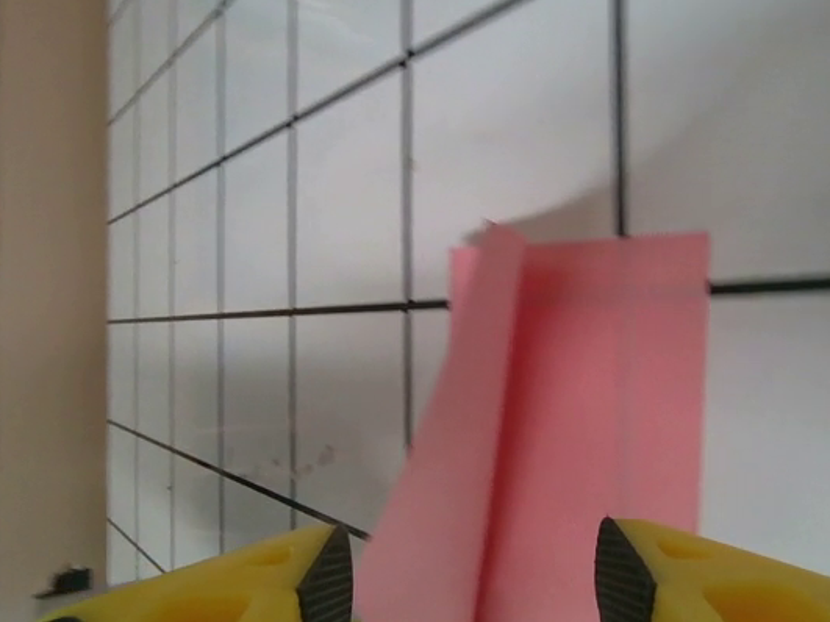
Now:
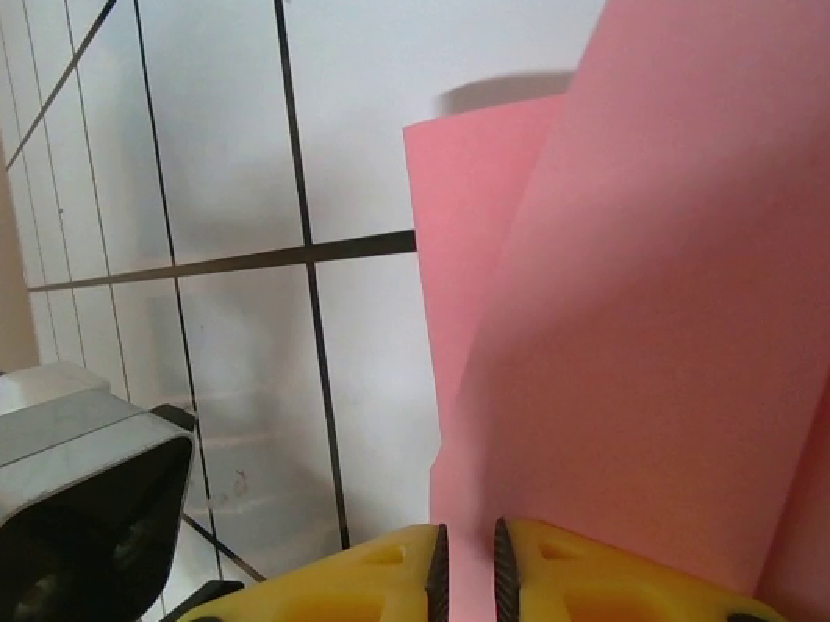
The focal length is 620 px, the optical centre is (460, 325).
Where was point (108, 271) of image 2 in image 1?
[219, 309]
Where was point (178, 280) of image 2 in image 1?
[294, 318]
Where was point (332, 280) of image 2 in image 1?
[417, 322]
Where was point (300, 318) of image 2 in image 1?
[392, 343]
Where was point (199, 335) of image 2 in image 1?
[306, 355]
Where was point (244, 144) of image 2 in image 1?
[366, 241]
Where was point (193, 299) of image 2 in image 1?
[305, 331]
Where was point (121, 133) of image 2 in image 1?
[258, 218]
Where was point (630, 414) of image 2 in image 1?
[564, 380]
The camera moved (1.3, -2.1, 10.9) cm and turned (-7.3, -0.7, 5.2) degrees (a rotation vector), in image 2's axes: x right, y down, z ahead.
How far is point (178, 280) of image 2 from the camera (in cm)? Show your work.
Match in image 1: (294, 318)
Lens distortion: small
Corrected for the turn = (294, 318) rotated by (7.3, 0.7, -5.2) degrees = (297, 254)
Disparity in x = 297 − 178 = 119 px
Pixels from centre = 297 − 460 = -163 px
Depth = (focal length × move right − pixels from centre × move ahead) ÷ disparity = (620 × 1.3 − (-163) × 10.9) ÷ 119 = (806 − (-1776.7)) ÷ 119 = 2582.7 ÷ 119 = 21.7 cm
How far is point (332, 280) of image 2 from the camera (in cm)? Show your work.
Match in image 1: (417, 322)
Lens distortion: small
Corrected for the turn = (417, 322) rotated by (7.3, 0.7, -5.2) degrees = (421, 246)
Disparity in x = 421 − 332 = 89 px
Pixels from centre = 421 − 460 = -39 px
Depth = (focal length × move right − pixels from centre × move ahead) ÷ disparity = (620 × 1.3 − (-39) × 10.9) ÷ 89 = (806 − (-425.1)) ÷ 89 = 1231.1 ÷ 89 = 13.8 cm
